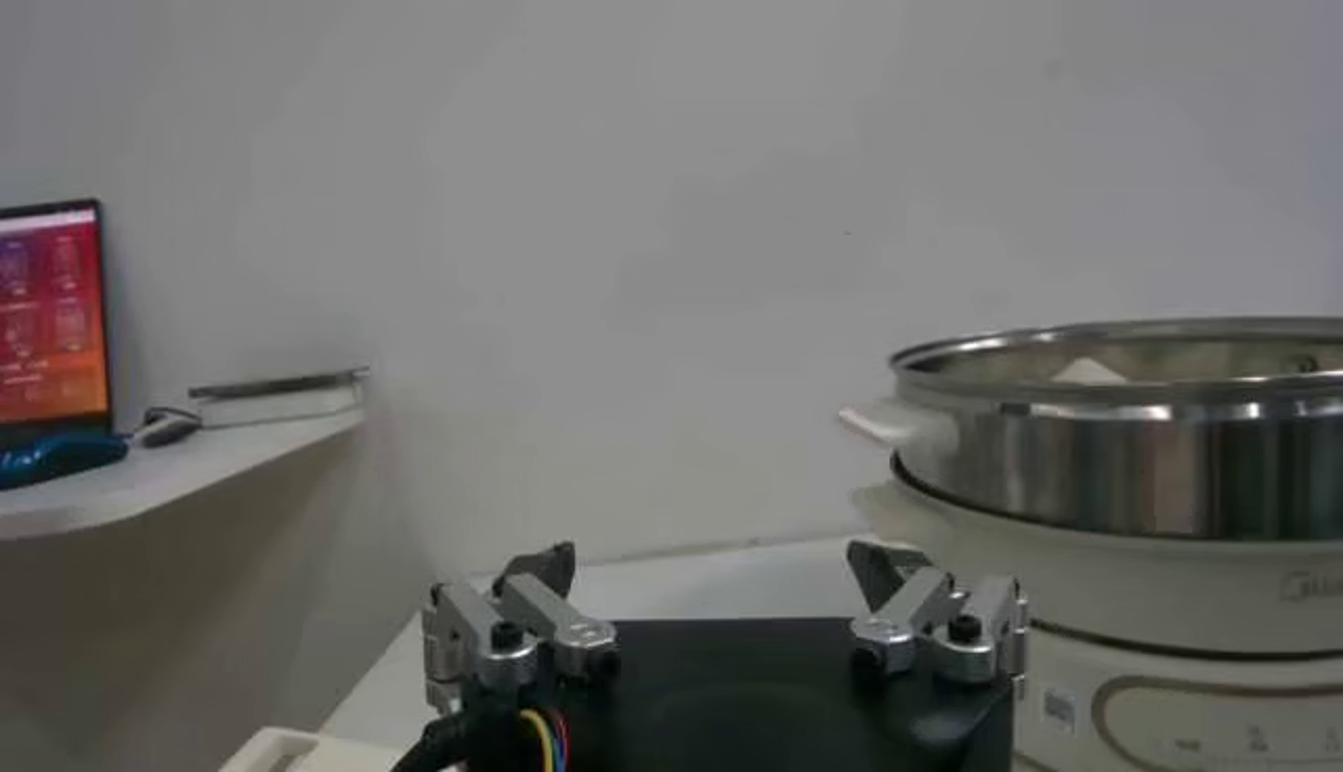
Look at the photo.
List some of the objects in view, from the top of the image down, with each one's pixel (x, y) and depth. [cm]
laptop: [53, 319]; 68.5 cm
stainless steel steamer pot: [1199, 429]; 28.9 cm
blue computer mouse: [61, 454]; 48.2 cm
white electric cooker: [1161, 500]; 29.8 cm

